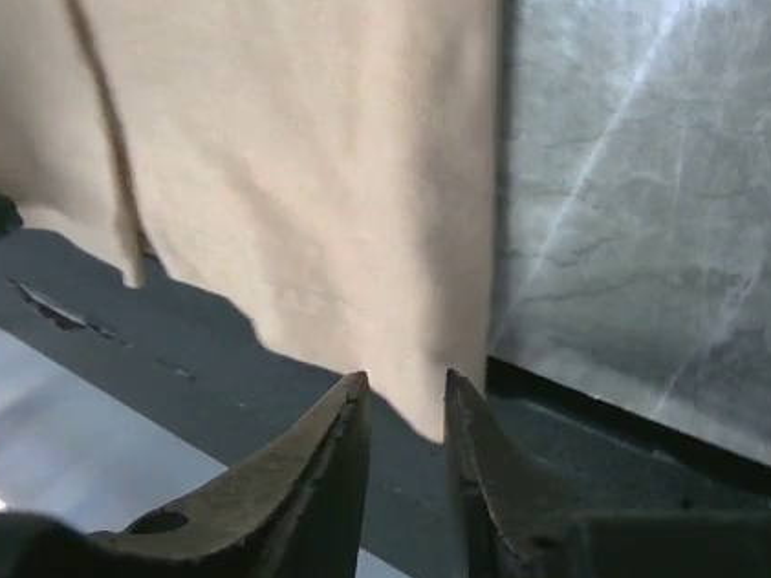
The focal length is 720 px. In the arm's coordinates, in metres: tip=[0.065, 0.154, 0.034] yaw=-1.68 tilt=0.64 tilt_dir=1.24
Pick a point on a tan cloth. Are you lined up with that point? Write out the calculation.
Tan cloth: at (235, 61)
Spot straight below the gripper: (463, 330)
Gap right in the picture ≈ -0.069 m
Gap up in the picture ≈ 0.043 m
Picture right, in the arm's axes = (cos(yaw), sin(yaw)) = (cos(-1.68), sin(-1.68)) = (-0.109, -0.994)
Picture up, in the arm's axes = (-sin(yaw), cos(yaw)) = (0.994, -0.109)
Move = gap right × picture right + gap up × picture up = -0.069 × (-0.109, -0.994) + 0.043 × (0.994, -0.109) = (0.050, 0.064) m
Target = tip + move = (0.065, 0.154) + (0.050, 0.064) = (0.115, 0.218) m
Length of the move = √(0.050² + 0.064²) = 0.081 m
Lined up (within 0.02 m)? 0.081 ≥ 0.02, so no
